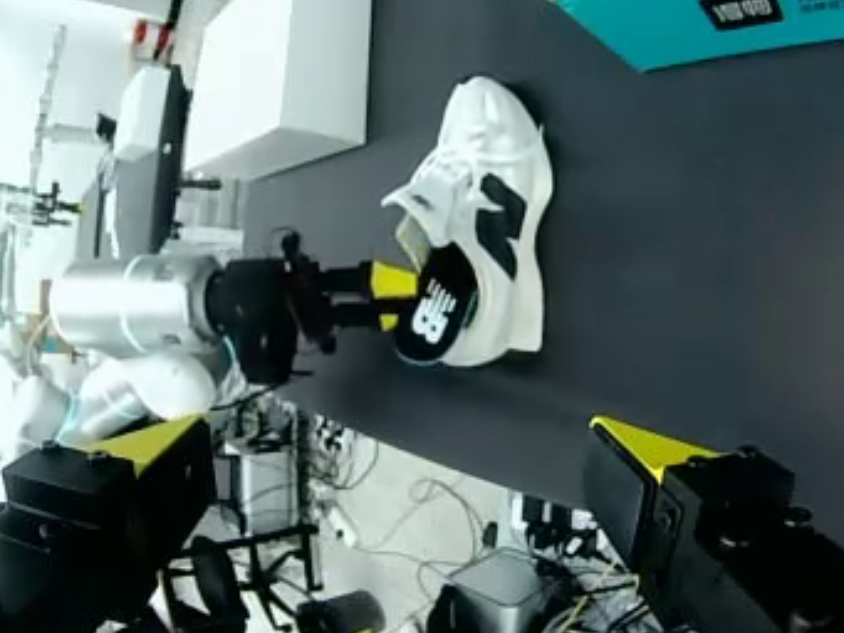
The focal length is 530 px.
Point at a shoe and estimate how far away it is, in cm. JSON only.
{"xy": [473, 203], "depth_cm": 46.1}
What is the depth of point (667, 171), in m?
0.406
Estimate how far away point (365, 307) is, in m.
0.458
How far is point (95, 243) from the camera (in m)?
2.570
